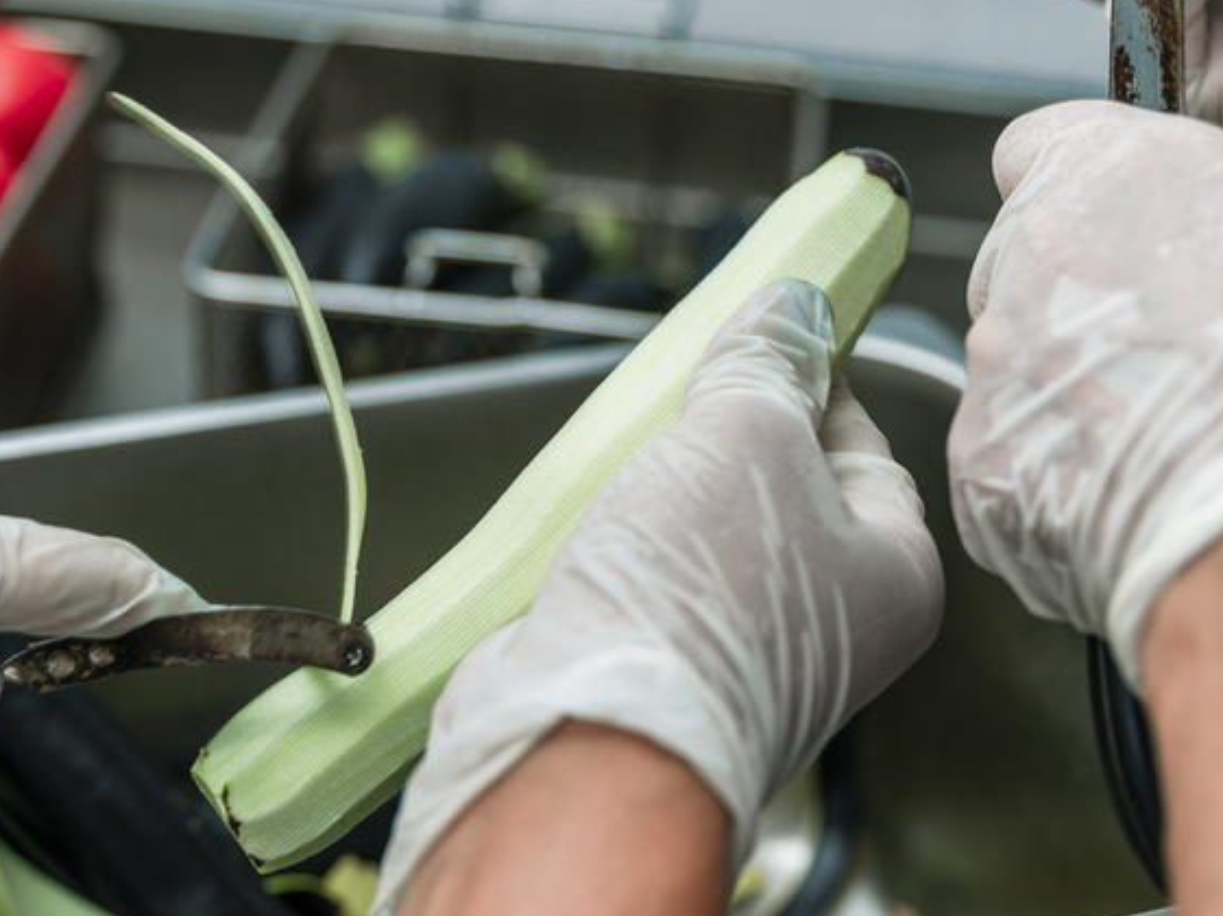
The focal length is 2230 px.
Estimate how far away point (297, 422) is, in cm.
64.3
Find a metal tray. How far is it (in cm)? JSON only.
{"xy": [535, 101], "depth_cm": 91.4}
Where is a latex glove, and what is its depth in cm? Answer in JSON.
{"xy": [707, 589], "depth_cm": 43.8}
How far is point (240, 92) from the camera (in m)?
0.987
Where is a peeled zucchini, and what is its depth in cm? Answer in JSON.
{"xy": [513, 550], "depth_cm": 51.3}
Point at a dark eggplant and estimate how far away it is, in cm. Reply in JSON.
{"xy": [147, 845], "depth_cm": 59.7}
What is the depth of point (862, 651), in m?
0.464
